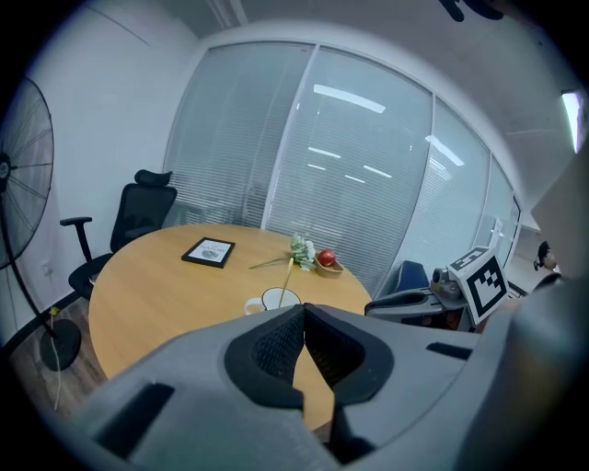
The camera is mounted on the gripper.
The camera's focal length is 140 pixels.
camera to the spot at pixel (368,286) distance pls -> The depth is 109.2 centimeters.
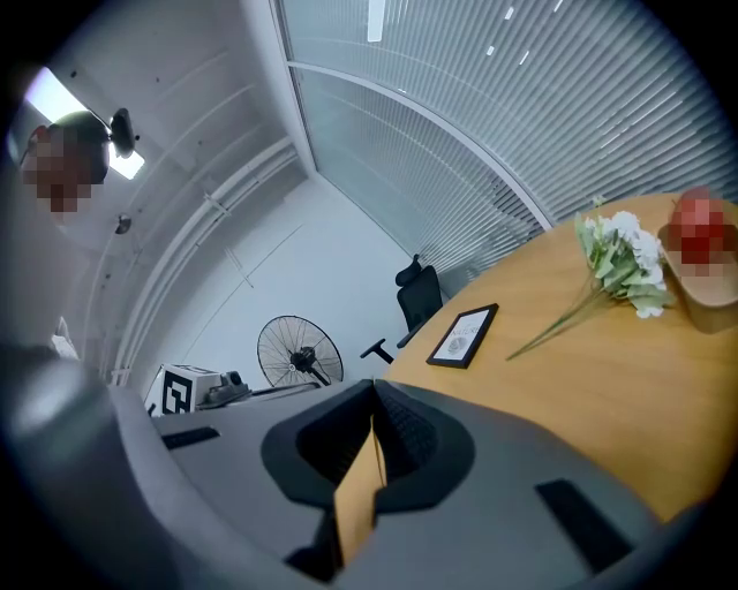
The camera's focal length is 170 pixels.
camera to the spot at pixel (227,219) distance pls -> The depth is 172.8 centimeters.
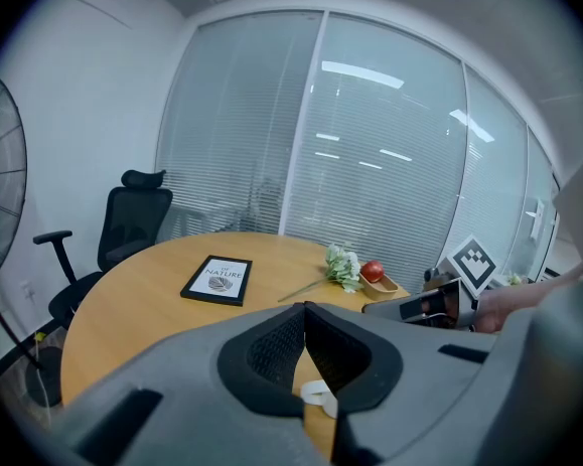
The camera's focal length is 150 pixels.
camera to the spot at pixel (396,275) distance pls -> The depth is 86.3 centimeters.
